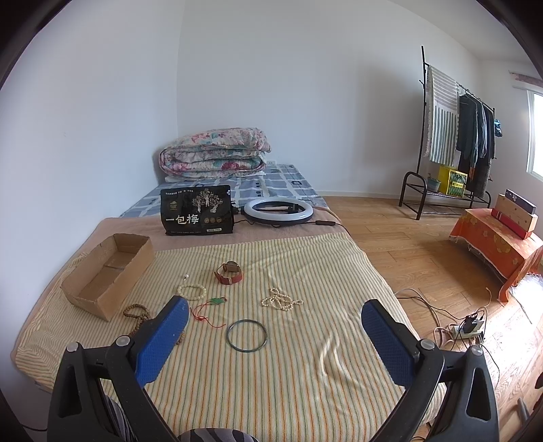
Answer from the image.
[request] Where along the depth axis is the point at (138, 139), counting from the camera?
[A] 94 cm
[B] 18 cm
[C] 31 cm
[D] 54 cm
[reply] [A] 94 cm
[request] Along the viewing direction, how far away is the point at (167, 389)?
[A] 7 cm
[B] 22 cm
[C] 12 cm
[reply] [B] 22 cm
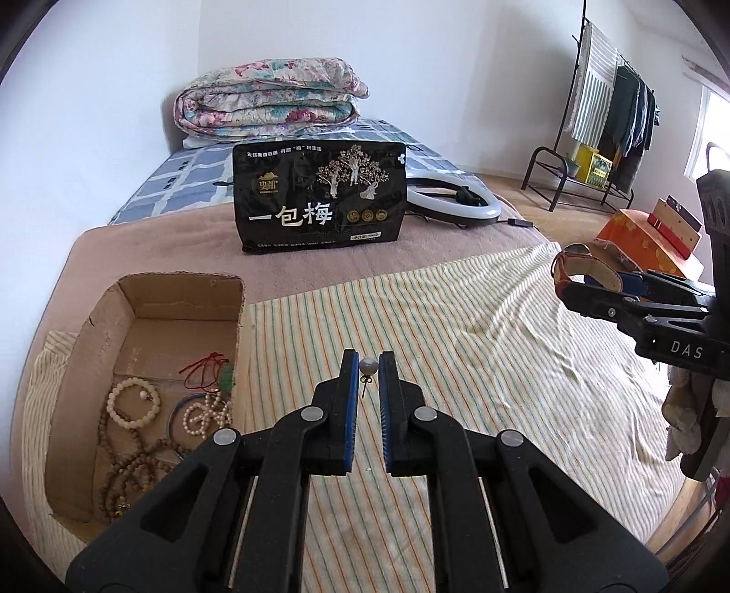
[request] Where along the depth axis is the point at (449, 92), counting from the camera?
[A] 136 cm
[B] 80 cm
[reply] [A] 136 cm
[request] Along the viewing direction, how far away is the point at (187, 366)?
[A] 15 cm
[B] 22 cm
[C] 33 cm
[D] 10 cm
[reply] [B] 22 cm
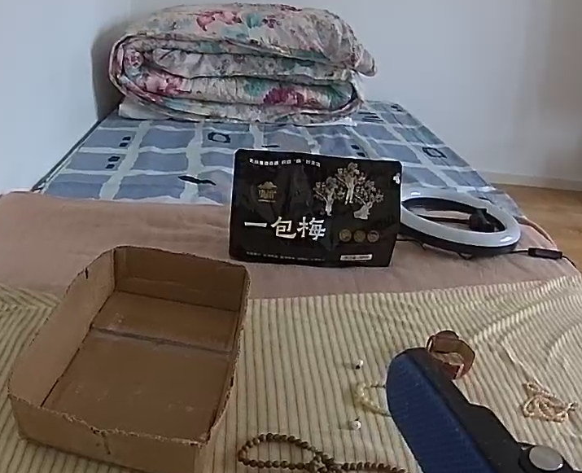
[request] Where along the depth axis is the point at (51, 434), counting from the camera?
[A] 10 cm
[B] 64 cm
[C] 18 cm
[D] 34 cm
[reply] [D] 34 cm
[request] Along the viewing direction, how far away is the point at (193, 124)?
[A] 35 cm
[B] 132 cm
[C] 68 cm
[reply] [B] 132 cm
